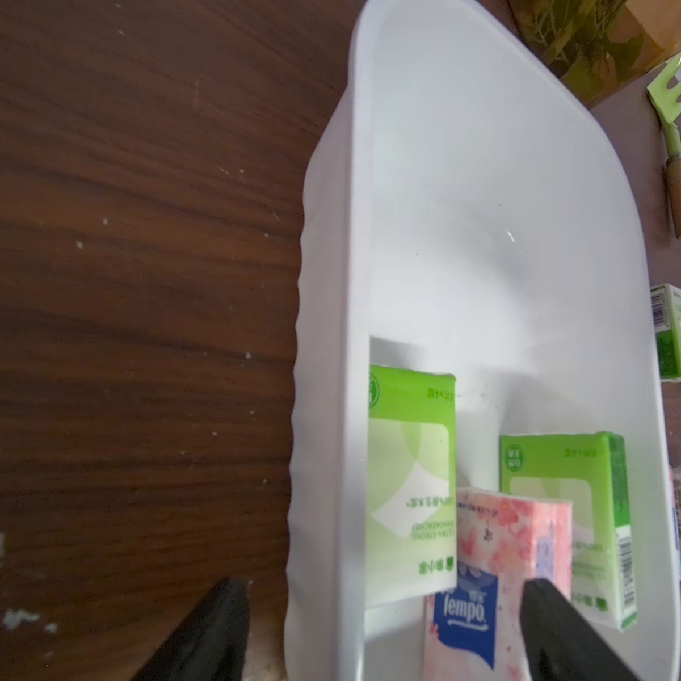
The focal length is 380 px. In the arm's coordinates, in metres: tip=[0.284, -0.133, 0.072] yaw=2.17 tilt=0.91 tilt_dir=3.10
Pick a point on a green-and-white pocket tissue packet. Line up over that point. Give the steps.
Green-and-white pocket tissue packet: at (410, 436)
Where the gripper would land: (301, 547)
Offset right in the picture: about 0.024 m
Offset up in the picture: about 0.037 m
Picture right, in the arm's axes = (cos(yaw), sin(yaw)) = (cos(2.17), sin(2.17)) = (-0.564, 0.826)
Picture up, in the arm's axes = (-sin(yaw), cos(yaw)) = (-0.826, -0.564)
Move = offset right * picture right + offset up * picture up = 0.024 * (-0.564, 0.826) + 0.037 * (-0.826, -0.564) = (-0.044, -0.001) m
Target = tip + move = (0.284, -0.133) + (-0.044, -0.001) = (0.240, -0.134) m
Distance to move = sqrt((-0.044)^2 + (-0.001)^2) = 0.044 m
Lined up before the move (within 0.02 m)? 0.044 >= 0.02, so no
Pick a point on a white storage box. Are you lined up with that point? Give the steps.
White storage box: at (474, 259)
Where the gripper would land: (301, 547)
Offset right in the picture: about 0.090 m
Offset up in the picture: about 0.130 m
Picture right, in the arm's axes = (cos(yaw), sin(yaw)) = (cos(2.17), sin(2.17)) = (-0.564, 0.826)
Picture up, in the arm's axes = (-sin(yaw), cos(yaw)) = (-0.826, -0.564)
Move = offset right * picture right + offset up * picture up = 0.090 * (-0.564, 0.826) + 0.130 * (-0.826, -0.564) = (-0.158, 0.001) m
Target = tip + move = (0.284, -0.133) + (-0.158, 0.001) = (0.126, -0.132) m
Distance to move = sqrt((-0.158)^2 + 0.001^2) = 0.158 m
Lined up (within 0.02 m)? 0.158 >= 0.02, so no
